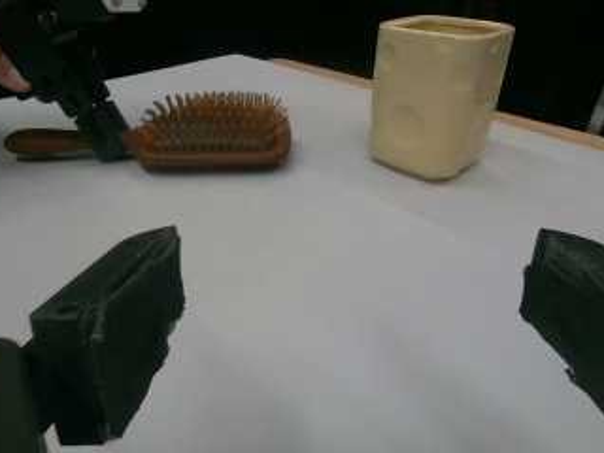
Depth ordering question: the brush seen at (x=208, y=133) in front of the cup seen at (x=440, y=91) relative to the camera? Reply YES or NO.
NO
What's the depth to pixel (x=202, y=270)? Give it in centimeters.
about 24.1 centimetres
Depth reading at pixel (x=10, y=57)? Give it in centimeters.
about 28.2 centimetres
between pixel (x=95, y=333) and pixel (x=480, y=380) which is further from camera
pixel (x=480, y=380)
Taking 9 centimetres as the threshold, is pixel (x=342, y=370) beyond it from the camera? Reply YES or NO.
YES
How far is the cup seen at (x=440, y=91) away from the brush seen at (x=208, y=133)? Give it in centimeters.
about 17.9 centimetres
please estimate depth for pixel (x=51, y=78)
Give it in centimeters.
about 29.4 centimetres
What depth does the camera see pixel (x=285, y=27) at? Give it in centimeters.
about 158.8 centimetres
